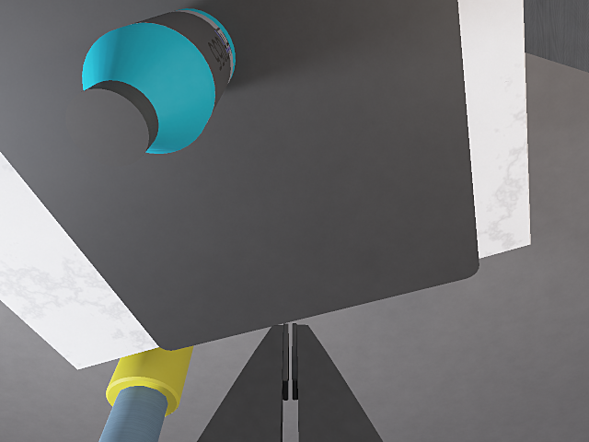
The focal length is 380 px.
nearer to end effector the bottle vs the surface at (448, 186): the bottle
side shift to align with the surface at (25, 224): left by 248 mm
the surface at (427, 78) left/right of gripper: right
the surface at (427, 78) forward distance from tips along the gripper's pointing direction: 217 mm
